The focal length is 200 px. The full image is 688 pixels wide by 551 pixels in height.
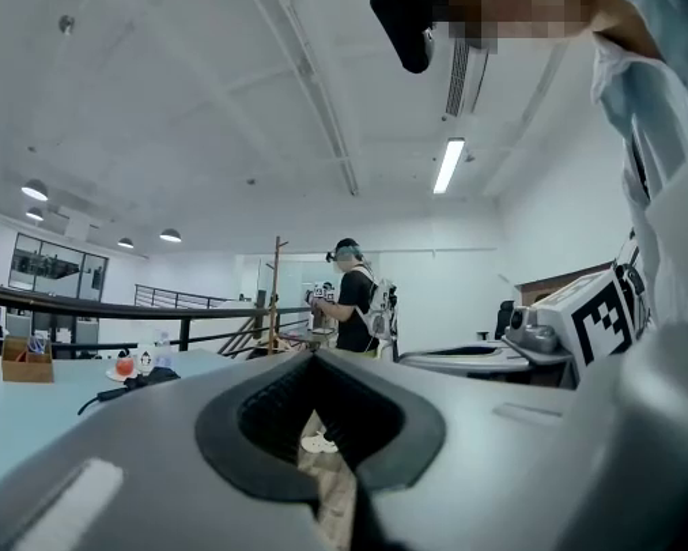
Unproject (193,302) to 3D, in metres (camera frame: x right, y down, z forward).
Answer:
(-4.090, 0.859, 4.789)

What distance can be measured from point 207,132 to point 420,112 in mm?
3213

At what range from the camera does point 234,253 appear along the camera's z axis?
4.612 metres

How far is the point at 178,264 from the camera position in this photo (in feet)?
16.266

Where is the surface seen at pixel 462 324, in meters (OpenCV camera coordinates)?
(2.252, 0.952, 3.711)

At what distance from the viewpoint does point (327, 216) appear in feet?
14.080

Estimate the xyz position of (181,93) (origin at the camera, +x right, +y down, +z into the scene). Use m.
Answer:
(-2.058, -2.359, 1.534)

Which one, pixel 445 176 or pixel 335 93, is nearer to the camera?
pixel 335 93

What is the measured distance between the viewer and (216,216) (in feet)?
15.422

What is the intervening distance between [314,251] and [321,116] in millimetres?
2642

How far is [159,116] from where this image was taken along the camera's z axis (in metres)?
1.762

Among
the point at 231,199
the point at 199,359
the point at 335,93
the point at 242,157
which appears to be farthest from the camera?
the point at 231,199

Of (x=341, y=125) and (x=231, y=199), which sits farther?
(x=231, y=199)

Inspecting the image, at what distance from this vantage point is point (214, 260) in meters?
4.819

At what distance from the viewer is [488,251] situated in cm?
372.1

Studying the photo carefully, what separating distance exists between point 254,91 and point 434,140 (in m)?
2.655

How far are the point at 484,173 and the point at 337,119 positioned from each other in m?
2.782

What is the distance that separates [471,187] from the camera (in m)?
3.601

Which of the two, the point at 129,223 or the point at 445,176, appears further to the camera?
the point at 129,223

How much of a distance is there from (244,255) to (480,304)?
552.3 centimetres

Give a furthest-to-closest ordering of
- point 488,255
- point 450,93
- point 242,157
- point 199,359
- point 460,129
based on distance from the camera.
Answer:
point 488,255, point 242,157, point 460,129, point 450,93, point 199,359

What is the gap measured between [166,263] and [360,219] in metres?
5.990

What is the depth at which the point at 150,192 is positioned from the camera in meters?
3.492
